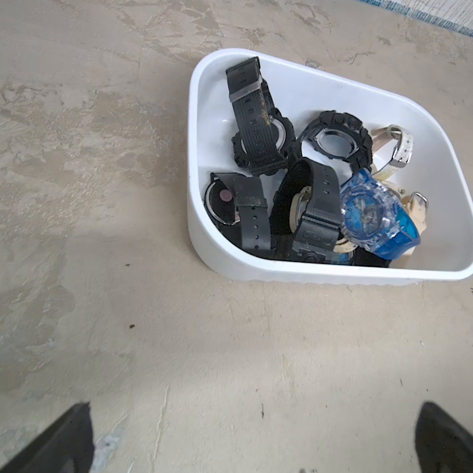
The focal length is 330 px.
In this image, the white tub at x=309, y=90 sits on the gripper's right.
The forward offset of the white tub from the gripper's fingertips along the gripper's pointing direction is 23.4 centimetres.
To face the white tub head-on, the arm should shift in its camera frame up.
